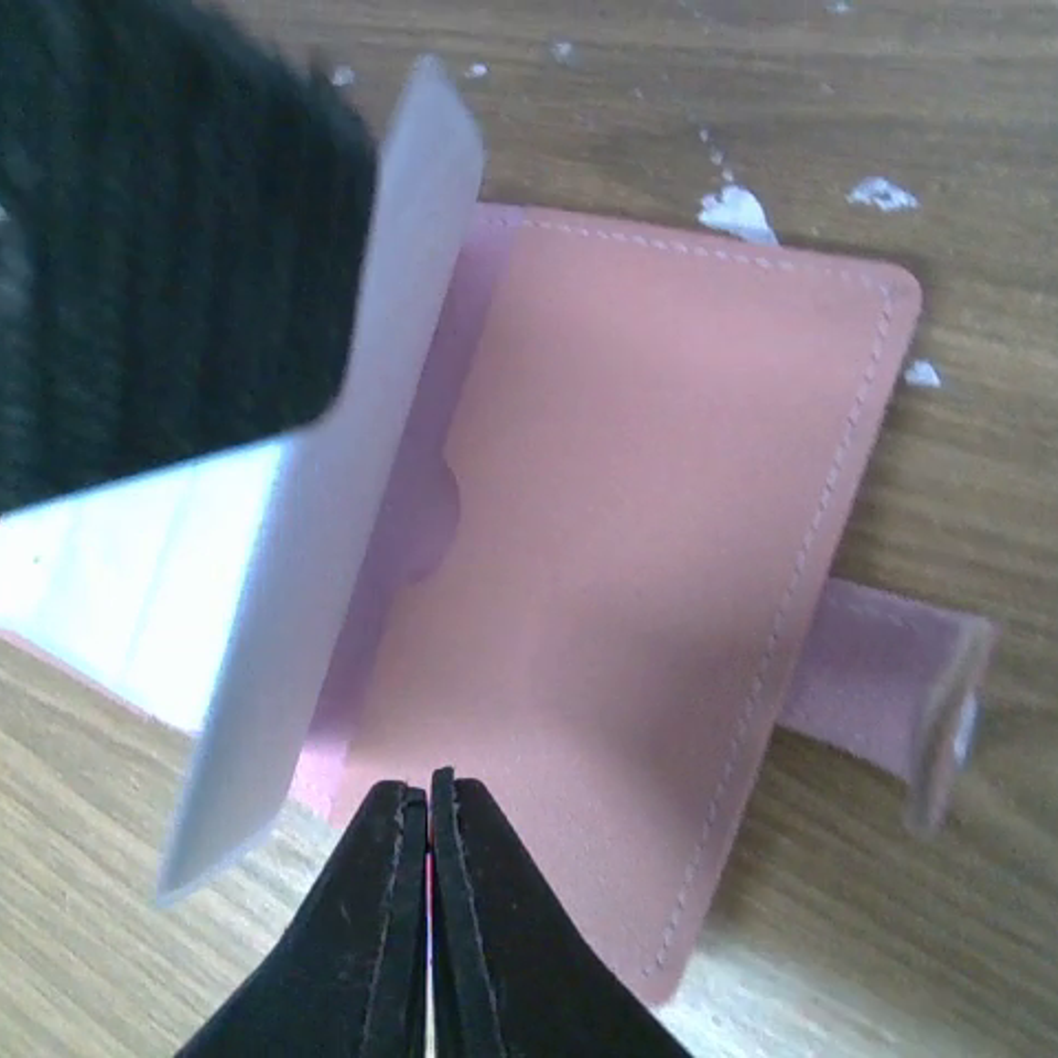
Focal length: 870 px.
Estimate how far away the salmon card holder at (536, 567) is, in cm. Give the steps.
Actual span ~ 12.1 cm
Opposite edges: (325, 813), (862, 260)
Apparent span = sqrt((862 - 325)**2 + (813 - 260)**2) = 771 px
Distance = focal length * actual span / apparent span = 870 * 12.1 / 771 = 13.7 cm
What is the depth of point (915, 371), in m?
0.118
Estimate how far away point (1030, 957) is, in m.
0.108
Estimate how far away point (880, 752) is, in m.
0.117
